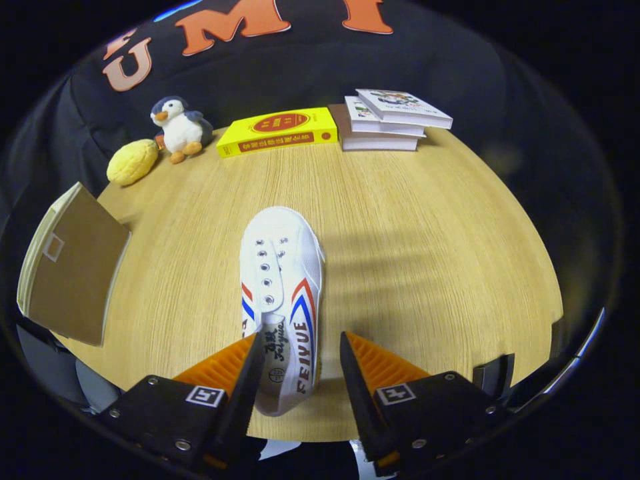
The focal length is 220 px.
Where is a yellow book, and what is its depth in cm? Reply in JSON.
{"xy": [277, 131], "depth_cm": 39.8}
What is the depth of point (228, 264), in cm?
27.3
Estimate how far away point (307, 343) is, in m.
0.155
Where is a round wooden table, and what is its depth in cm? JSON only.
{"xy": [413, 267], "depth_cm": 23.4}
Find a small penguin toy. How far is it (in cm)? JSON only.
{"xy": [179, 128], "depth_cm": 41.6}
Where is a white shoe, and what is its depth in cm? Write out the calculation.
Position in the image: (281, 293)
Edges: (241, 312), (318, 310)
Size in pixels = √((318 − 241)² + (312 − 310)²) = 77 px
Actual size ≈ 6.4 cm
Distance from the camera = focal length × actual size / size in pixels = 220 × 6.4 / 77 = 18.3 cm
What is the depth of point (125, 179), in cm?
44.4
